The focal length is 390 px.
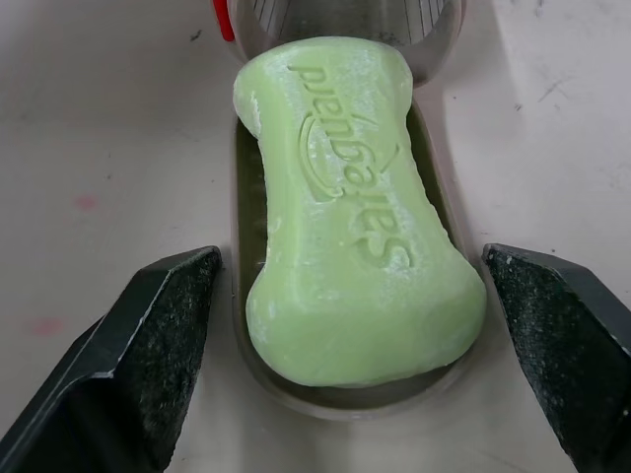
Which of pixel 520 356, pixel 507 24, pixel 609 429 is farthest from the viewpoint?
pixel 507 24

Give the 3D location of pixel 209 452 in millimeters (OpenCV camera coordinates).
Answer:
(-22, 45, 80)

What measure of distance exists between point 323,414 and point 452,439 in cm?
2.8

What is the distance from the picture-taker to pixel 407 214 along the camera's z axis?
0.081 meters

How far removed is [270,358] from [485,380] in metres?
0.050

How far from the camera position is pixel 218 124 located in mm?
114

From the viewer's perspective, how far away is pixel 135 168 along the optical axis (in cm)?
10.9

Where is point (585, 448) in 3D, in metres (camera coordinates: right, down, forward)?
(0.045, 0.036, 0.064)

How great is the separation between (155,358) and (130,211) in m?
0.052

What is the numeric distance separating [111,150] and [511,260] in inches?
4.38

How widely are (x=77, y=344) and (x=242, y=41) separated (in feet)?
0.303

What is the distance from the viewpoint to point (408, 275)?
75 mm

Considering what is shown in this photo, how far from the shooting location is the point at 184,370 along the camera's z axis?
0.075 m

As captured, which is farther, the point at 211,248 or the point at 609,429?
the point at 211,248

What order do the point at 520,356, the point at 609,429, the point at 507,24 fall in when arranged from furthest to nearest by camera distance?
the point at 507,24, the point at 520,356, the point at 609,429

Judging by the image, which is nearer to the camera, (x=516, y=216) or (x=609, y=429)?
(x=609, y=429)

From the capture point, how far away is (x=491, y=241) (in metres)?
0.103

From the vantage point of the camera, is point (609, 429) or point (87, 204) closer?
point (609, 429)

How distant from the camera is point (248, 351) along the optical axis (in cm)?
8.7

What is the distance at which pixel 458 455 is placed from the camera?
0.262 ft

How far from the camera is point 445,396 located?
0.085m

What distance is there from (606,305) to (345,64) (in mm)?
75

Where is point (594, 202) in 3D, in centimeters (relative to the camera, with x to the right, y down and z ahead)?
(8.1, -1.0, 11.0)
